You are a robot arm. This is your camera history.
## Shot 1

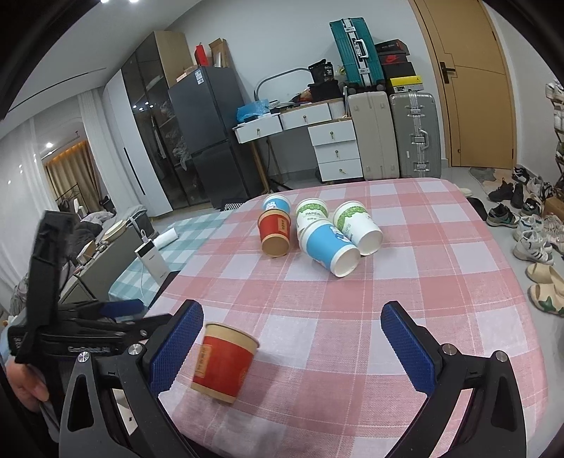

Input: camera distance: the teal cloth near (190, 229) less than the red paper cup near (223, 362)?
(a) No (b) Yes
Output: (a)
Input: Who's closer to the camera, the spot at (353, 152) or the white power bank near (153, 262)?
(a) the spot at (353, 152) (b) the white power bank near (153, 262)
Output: (b)
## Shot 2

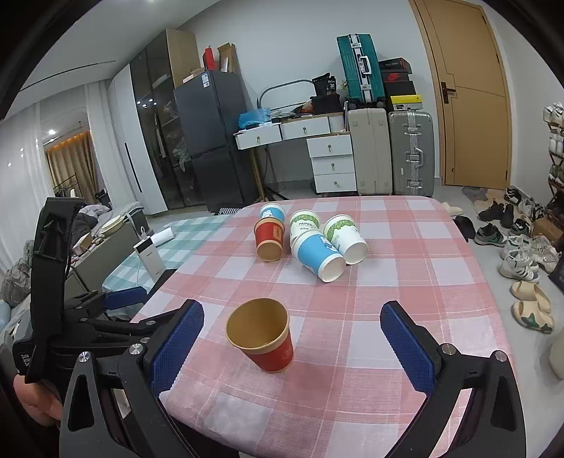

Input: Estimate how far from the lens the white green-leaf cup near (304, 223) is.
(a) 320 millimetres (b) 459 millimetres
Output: (b)
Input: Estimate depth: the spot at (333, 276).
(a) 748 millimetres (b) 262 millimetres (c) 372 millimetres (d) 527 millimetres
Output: (c)
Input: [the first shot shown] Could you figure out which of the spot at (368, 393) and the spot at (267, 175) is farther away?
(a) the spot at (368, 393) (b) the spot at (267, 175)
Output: (b)
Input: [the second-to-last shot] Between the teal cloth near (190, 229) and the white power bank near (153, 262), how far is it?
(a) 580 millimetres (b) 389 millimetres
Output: (b)
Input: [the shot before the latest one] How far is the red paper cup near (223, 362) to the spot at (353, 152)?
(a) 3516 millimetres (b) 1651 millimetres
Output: (b)
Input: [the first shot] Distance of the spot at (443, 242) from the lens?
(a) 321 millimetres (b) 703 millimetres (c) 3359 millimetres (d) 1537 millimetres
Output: (a)
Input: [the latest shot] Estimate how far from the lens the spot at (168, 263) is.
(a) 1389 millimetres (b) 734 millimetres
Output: (b)
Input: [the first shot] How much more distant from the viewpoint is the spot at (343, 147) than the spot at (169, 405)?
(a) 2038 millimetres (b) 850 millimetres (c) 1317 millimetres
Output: (c)
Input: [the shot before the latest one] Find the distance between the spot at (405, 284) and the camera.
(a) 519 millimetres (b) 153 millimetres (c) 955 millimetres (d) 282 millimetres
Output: (d)
